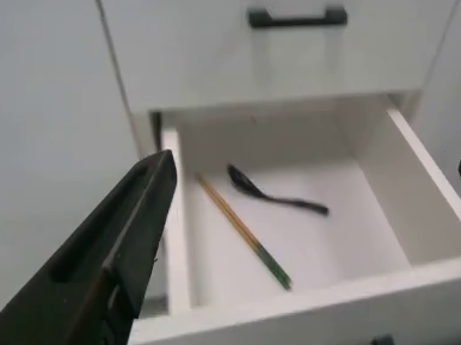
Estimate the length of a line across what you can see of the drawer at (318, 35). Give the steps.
Actual size ~ 38.9 cm
Edges: (111, 35), (441, 35)
Size in the image = 441 - 111 = 330 px
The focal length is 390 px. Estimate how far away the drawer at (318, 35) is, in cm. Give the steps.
Depth = focal length * actual size / size in the image = 390 * 38.9 / 330 = 46.0 cm
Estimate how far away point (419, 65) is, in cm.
51.9
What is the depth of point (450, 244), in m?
0.45
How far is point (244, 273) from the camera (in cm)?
47.0
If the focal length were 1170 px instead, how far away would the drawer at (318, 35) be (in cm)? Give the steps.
Depth = focal length * actual size / size in the image = 1170 * 38.9 / 330 = 137.9 cm
